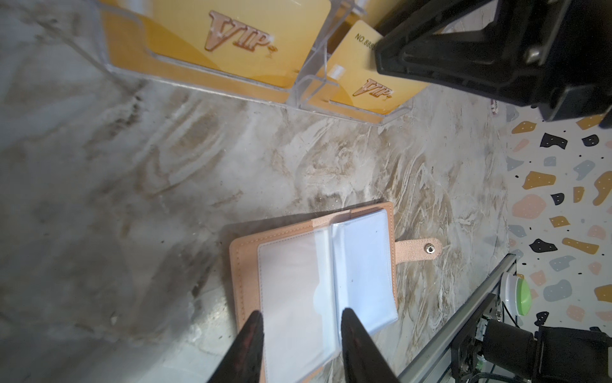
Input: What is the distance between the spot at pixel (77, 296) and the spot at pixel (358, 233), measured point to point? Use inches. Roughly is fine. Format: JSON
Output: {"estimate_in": 6}
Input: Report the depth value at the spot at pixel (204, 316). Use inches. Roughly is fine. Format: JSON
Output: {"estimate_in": 5}
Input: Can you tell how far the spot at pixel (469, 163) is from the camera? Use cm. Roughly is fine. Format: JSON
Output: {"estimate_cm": 35}
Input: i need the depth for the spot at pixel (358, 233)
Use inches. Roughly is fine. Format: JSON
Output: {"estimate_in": 7}
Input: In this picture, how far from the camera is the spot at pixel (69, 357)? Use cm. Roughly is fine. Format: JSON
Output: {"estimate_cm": 9}
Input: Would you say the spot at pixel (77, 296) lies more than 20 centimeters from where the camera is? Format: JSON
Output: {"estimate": false}
